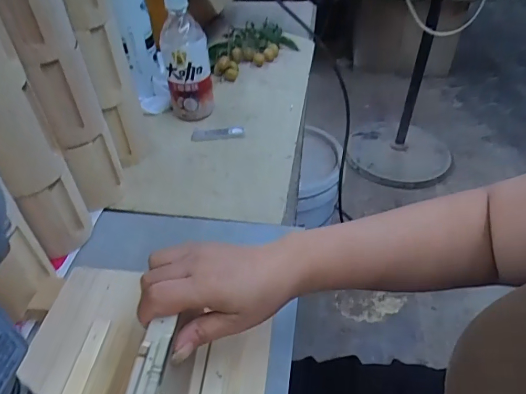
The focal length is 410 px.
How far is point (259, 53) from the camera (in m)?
0.777
